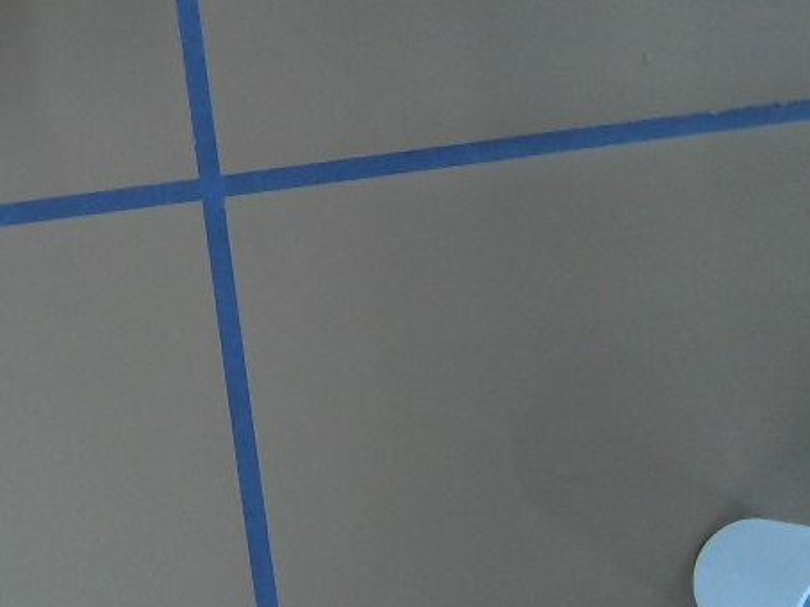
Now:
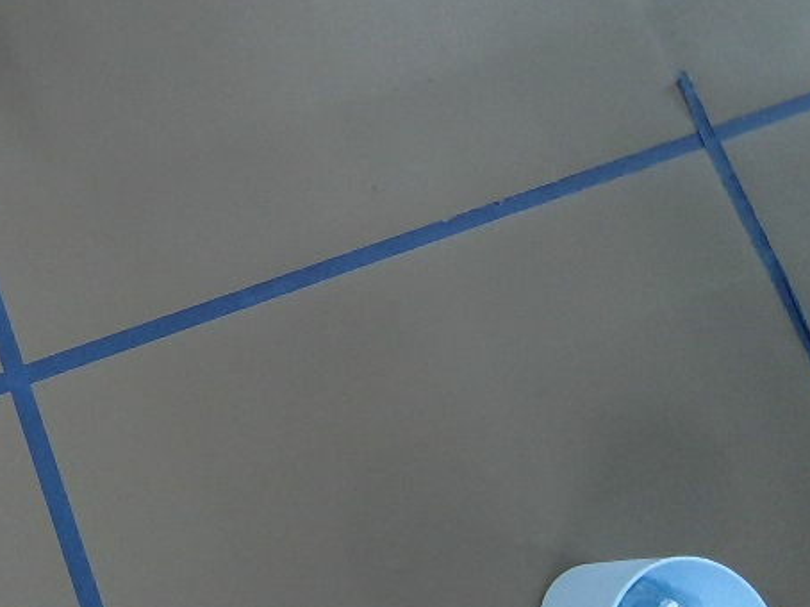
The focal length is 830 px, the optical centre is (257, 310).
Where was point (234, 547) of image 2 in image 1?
[398, 413]
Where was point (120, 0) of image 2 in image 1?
out of view
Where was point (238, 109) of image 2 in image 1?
out of view
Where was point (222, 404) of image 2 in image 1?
[419, 263]
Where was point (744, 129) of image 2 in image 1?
out of view
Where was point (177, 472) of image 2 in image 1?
[357, 323]
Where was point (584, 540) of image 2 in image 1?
[766, 492]
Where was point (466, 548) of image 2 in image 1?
[638, 471]
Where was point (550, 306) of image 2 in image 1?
[806, 237]
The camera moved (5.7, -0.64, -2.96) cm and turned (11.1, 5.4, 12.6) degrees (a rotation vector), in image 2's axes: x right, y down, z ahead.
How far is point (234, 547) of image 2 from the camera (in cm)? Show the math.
Match in image 1: (398, 413)
Lens distortion: small
With the camera's turn undone = (398, 413) rotated by (-11.1, -5.4, -12.6) degrees = (360, 552)
Disparity in x = 360 − 234 = 126 px
Pixels from centre = 360 − 257 = 103 px
Depth = (focal length × move right − pixels from centre × move ahead) / disparity = (830 × 5.7 − 103 × (-2.96)) / 126 = (4731 − (-304.88)) / 126 = 5035.88 / 126 = 40.0 cm
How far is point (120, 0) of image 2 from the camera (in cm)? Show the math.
Match in image 1: out of view, so can't triangulate
Depth by eye ≈ 44.6 cm
